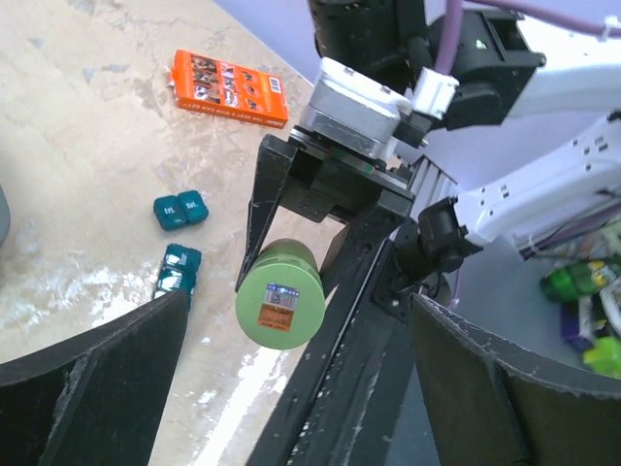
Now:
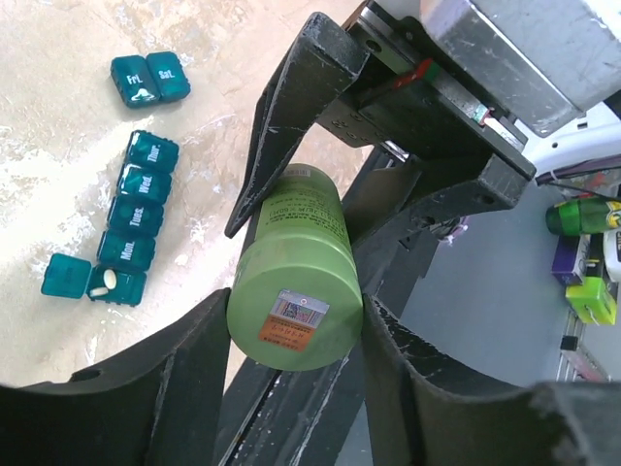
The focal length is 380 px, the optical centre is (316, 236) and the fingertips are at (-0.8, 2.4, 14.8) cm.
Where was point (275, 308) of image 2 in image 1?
[266, 298]
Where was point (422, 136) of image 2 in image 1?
[346, 193]
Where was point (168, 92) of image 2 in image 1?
[193, 217]
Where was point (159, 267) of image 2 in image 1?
[188, 347]
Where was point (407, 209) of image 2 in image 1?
[350, 240]
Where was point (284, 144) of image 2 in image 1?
[264, 213]
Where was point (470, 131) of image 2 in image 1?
[366, 179]
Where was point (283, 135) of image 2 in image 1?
[262, 207]
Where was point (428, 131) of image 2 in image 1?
[347, 189]
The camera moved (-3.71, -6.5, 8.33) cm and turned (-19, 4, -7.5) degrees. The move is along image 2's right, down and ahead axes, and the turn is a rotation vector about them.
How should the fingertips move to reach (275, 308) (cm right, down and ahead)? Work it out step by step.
In image 1: (266, 298)
Lens distortion: small
Without the rotation = (266, 298) rotated by (19, -4, 7.5) degrees = (239, 162)
Parallax in y = 162 - 308 = -146 px
Pixels from centre = 162 - 236 = -74 px
Depth = (focal length * move down - pixels from centre * move ahead) / parallax = (380 * (-6.5) - (-74) * 8.33) / (-146) = (-2470 - (-616.42)) / (-146) = -1853.58 / (-146) = 12.7 cm
Right of the camera = (x - centre x) * depth / focal length = (275 - 316) * 12.7 / 380 = -1.4 cm
Down from the camera = (y - centre y) * depth / focal length = (308 - 236) * 12.7 / 380 = 2.4 cm
From the fingertips = (right, down, depth) - fingertips = (-1.4, 2.4, 12.7) - (-0.8, 2.4, 14.8) = (-0.6, 0.0, -2.1) cm
Between the fingers? maybe
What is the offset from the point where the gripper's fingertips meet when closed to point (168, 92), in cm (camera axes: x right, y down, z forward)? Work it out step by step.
In image 1: (193, 217)
Lens distortion: small
Without the rotation = (193, 217) rotated by (19, -4, 7.5) degrees = (164, 61)
Parallax in y = 61 - 92 = -31 px
Pixels from centre = 61 - 236 = -175 px
Depth = (focal length * move down - pixels from centre * move ahead) / parallax = (380 * (-6.5) - (-175) * 8.33) / (-31) = (-2470 - (-1457.75)) / (-31) = -1012.25 / (-31) = 32.7 cm
Right of the camera ~ -12.9 cm
Down from the camera ~ -12.4 cm
From the fingertips = (right, down, depth) - fingertips = (-12.9, -12.4, 32.7) - (-0.8, 2.4, 14.8) = (-12.1, -14.8, 17.9) cm
Between the fingers? no
